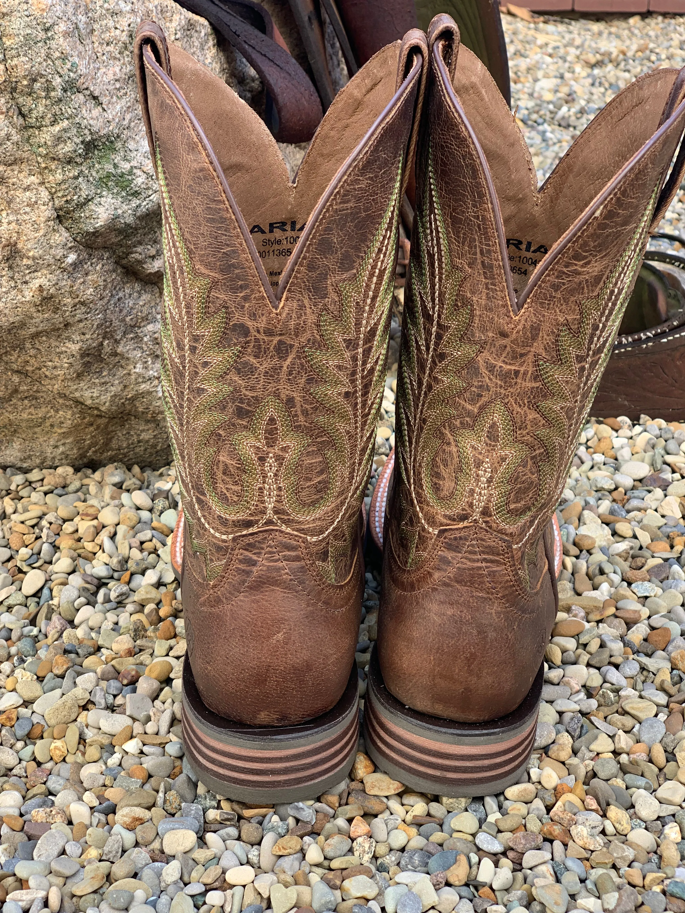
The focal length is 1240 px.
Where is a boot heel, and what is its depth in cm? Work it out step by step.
Position in the image: (447, 742)
Endpoints: (363, 729), (530, 755)
Apparent size = √((530 − 363)² + (755 − 729)²) = 169 px
True size ≈ 7.2 cm
Distance = focal length × true size / apparent size = 1240 × 7.2 / 169 = 52.8 cm
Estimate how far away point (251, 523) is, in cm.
50.1
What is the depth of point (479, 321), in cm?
48.6
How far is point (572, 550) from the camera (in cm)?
69.6
